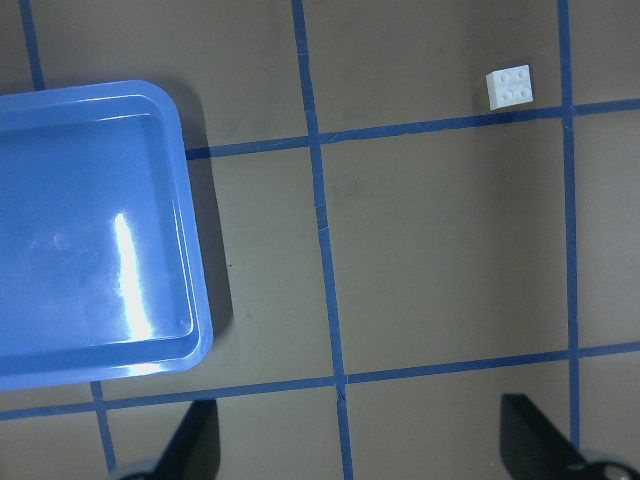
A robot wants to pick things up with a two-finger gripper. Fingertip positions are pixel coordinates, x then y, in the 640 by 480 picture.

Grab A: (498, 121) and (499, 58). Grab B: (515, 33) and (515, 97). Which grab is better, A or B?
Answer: A

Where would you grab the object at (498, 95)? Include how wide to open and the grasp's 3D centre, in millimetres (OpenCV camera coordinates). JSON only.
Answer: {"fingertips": [[477, 94], [536, 83]], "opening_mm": 55, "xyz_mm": [168, -138, 424]}

